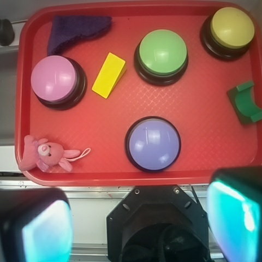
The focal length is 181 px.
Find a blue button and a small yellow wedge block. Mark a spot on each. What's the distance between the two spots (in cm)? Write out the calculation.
Blue button: at (153, 144), depth ≈ 24.7 cm
Small yellow wedge block: at (109, 75), depth ≈ 27.5 cm
Offset across the image ≈ 12.3 cm
Depth offset = 27.5 - 24.7 = 2.8 cm
Distance = √(offset across the image² + depth offset²) = √(12.3² + 2.8²) = 12.6 cm
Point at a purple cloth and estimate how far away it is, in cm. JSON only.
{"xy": [75, 30], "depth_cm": 28.2}
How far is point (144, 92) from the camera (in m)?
0.29
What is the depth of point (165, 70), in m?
0.26
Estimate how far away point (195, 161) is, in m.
0.28
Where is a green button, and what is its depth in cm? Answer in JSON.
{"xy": [163, 53], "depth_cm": 25.9}
